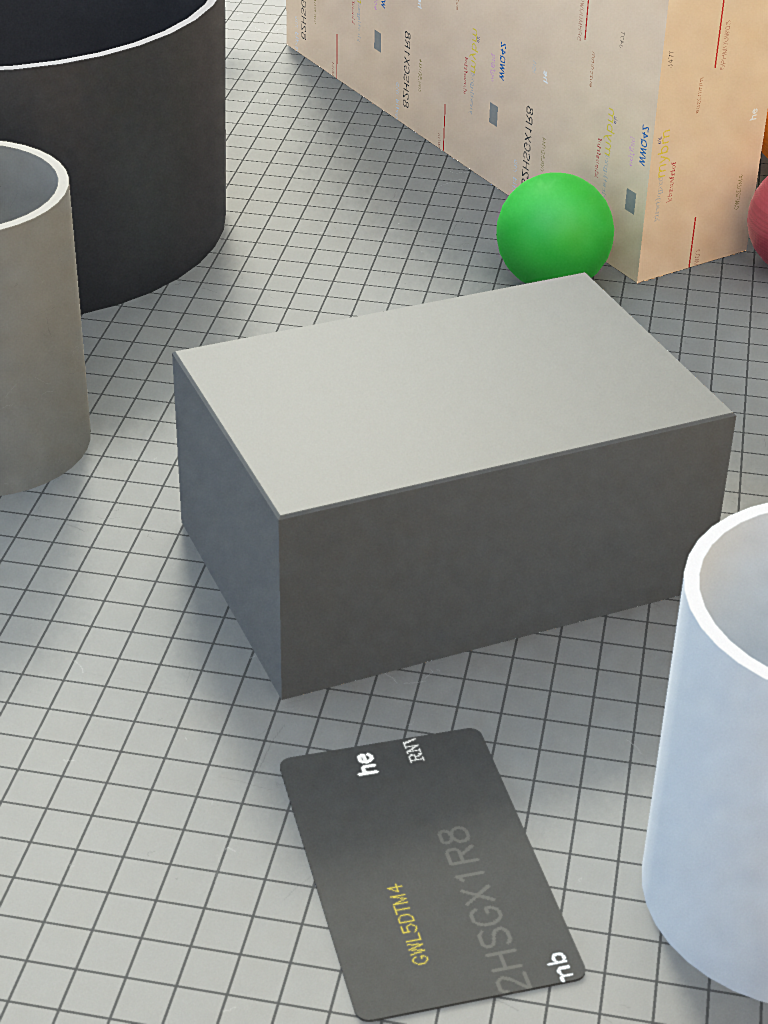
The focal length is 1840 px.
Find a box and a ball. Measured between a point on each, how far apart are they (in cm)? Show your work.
Box: at (443, 476), depth ≈ 47.1 cm
Ball: at (554, 228), depth ≈ 64.9 cm
Gap across the image ≈ 10.2 cm
Depth gap = 64.9 − 47.1 = 17.8 cm
Distance = √(gap across the image² + depth gap²) = √(10.2² + 17.8²) = 20.5 cm
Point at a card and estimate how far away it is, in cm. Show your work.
Location: (426, 875)
Edges: (321, 903), (528, 839)
Apparent span = √((528 − 321)² + (903 − 839)²) = 217 px
Actual span ≈ 5.4 cm
Distance = focal length × actual span ÷ apparent span = 1840 × 5.4 ÷ 217 = 45.8 cm
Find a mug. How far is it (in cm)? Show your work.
Location: (38, 324)
Edges: (45, 153), (45, 483)
Apparent span = 483 − 153 = 330 px
Actual span ≈ 10.1 cm
Distance = focal length × actual span ÷ apparent span = 1840 × 10.1 ÷ 330 = 56.3 cm
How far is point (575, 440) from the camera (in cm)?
48.6
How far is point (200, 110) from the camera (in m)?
0.657
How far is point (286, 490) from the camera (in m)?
0.465
